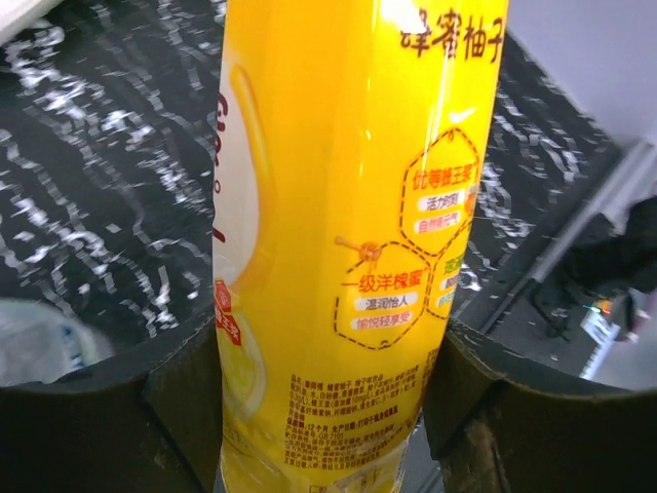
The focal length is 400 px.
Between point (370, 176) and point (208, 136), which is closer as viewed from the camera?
point (370, 176)

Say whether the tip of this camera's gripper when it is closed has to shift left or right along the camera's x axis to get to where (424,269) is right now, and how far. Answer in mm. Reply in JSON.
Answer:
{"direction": "right", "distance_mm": 20}

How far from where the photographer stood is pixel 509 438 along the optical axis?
0.218 feet

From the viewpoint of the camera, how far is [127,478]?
0.228ft

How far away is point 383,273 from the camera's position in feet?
0.246

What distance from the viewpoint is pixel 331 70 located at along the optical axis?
62mm

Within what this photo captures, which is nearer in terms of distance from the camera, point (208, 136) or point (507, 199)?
point (208, 136)

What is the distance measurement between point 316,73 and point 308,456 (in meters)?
0.082

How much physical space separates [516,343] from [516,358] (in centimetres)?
42.2

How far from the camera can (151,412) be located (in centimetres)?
7.4

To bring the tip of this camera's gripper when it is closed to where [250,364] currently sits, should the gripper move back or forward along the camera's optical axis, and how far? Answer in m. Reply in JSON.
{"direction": "back", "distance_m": 0.061}

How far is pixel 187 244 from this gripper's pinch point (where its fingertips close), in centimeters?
27.1

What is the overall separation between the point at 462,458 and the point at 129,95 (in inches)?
17.68

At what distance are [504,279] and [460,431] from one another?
1.445 ft

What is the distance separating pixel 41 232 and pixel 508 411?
401mm

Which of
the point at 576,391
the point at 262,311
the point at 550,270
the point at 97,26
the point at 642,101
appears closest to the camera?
the point at 576,391

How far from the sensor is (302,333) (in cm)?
7.9

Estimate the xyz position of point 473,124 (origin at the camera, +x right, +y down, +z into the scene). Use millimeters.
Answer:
(26, -22, 71)

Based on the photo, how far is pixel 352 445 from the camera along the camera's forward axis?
0.093 metres

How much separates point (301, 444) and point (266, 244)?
0.048m

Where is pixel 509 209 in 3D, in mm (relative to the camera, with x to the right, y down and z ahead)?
(236, -54, 523)

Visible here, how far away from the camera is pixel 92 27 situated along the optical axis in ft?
1.377

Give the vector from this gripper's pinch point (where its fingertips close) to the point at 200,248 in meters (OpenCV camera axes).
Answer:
(-0.123, -0.021, 0.237)

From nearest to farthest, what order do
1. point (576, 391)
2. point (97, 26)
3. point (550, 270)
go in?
point (576, 391)
point (97, 26)
point (550, 270)

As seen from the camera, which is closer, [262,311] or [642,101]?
[262,311]

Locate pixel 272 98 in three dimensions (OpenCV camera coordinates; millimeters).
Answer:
(-10, -25, 67)

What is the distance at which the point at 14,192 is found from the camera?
35.0cm
